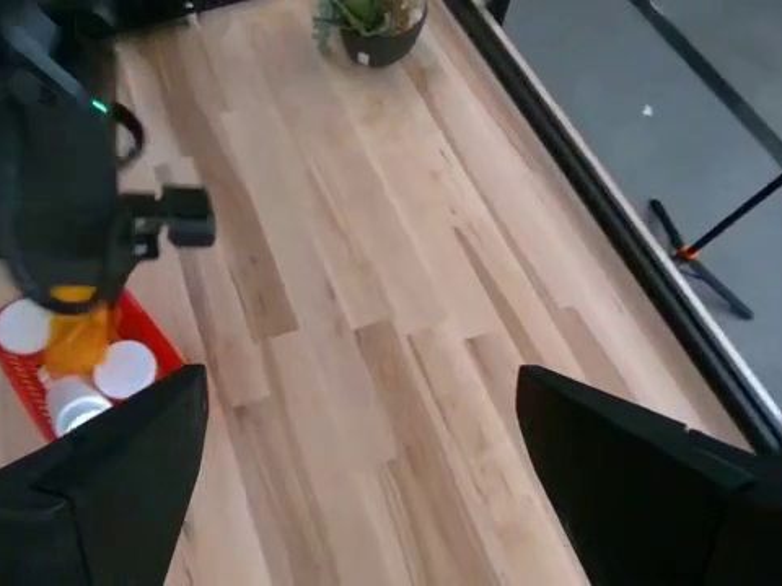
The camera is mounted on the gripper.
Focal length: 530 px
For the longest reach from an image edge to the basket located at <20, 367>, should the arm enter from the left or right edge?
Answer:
right
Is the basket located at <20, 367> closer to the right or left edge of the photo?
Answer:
left
